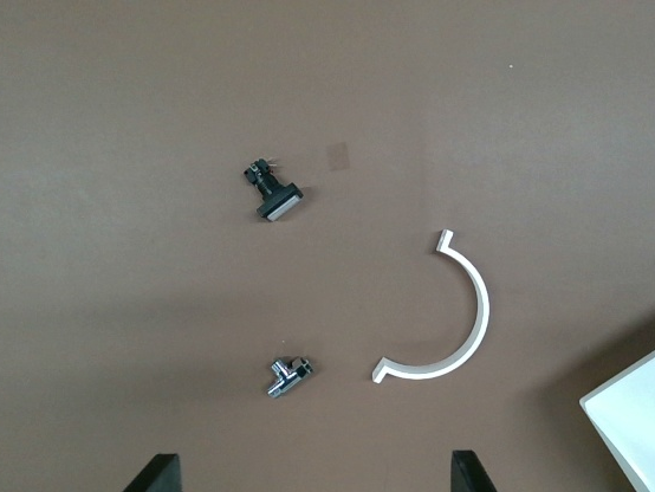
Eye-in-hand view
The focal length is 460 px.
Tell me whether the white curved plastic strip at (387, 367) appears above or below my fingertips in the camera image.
above
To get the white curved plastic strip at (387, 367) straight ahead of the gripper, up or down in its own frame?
down
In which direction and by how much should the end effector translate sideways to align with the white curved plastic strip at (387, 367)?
0.055 m to the right
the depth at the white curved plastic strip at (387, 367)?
about 0.532 m
